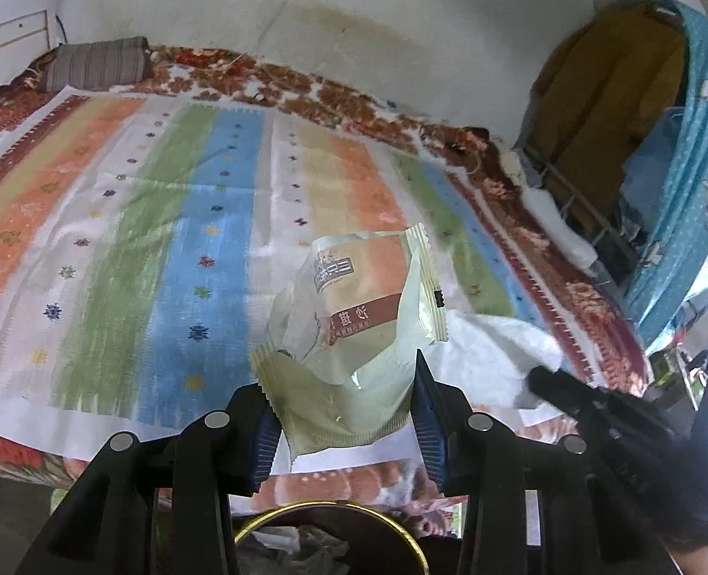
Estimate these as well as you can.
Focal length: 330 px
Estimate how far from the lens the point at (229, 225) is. The camera is separated from the point at (229, 225) by 469 mm.
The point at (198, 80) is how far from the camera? The depth of the point at (198, 80) is 786 mm.
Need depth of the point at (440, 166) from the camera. The depth at the point at (440, 166) is 1059 mm.
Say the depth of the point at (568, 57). The distance between the lens and the point at (568, 57) is 895 mm.
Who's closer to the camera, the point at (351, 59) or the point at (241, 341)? Looking at the point at (351, 59) and the point at (241, 341), what sits nearer the lens is the point at (241, 341).
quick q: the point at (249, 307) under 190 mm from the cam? nope
